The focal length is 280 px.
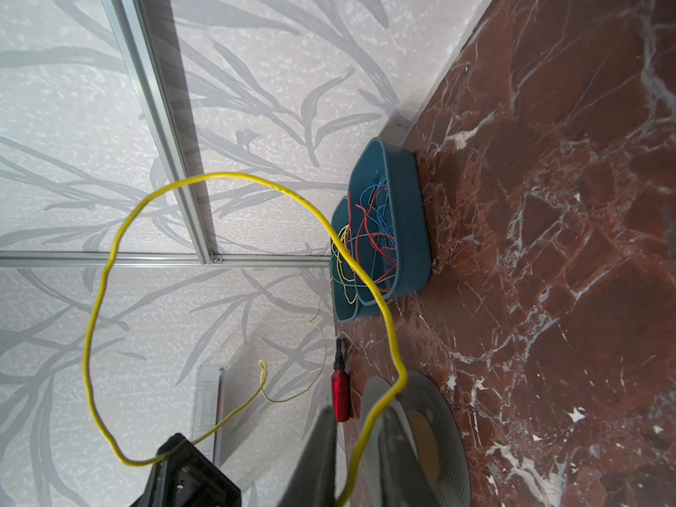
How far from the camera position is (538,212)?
255mm

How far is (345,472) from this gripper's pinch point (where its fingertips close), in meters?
0.871

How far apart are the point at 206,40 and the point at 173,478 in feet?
1.444

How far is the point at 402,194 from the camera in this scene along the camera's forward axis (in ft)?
1.348

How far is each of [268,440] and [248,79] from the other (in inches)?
32.66

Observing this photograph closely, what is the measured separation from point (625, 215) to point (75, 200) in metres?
0.887

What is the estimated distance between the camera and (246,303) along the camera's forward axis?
3.052 feet

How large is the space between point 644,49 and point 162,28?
477 mm

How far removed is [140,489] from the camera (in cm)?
71.5

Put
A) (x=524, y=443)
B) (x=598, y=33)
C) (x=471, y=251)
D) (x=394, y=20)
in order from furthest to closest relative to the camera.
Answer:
(x=394, y=20) > (x=471, y=251) > (x=524, y=443) > (x=598, y=33)

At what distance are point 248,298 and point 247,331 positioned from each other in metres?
0.099

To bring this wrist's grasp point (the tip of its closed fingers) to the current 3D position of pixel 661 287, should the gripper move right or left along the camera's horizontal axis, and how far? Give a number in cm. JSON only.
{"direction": "right", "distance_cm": 20.6}

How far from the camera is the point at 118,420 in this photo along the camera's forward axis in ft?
2.464

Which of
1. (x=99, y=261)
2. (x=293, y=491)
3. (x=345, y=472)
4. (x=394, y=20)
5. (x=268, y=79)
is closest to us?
(x=293, y=491)

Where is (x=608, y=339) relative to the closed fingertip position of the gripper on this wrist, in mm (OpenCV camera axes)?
(197, 9, 107)

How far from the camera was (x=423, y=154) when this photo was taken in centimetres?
43.7

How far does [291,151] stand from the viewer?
0.567 m

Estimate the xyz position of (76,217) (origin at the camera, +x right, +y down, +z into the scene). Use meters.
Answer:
(-0.599, -0.078, 0.695)

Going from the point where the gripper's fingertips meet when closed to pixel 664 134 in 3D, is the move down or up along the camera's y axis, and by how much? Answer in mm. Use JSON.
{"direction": "up", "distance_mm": 123}

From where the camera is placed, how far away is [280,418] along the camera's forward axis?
84.1cm

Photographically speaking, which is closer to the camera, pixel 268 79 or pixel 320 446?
pixel 320 446

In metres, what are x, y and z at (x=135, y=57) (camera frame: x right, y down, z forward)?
(-0.240, -0.219, 0.357)

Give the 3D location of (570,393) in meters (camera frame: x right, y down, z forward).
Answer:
(0.194, 0.109, 0.225)

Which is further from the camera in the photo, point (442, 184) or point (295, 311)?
point (295, 311)

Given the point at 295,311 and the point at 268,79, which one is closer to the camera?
the point at 268,79

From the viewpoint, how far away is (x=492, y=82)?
0.310 metres

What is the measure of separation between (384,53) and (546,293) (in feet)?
1.179
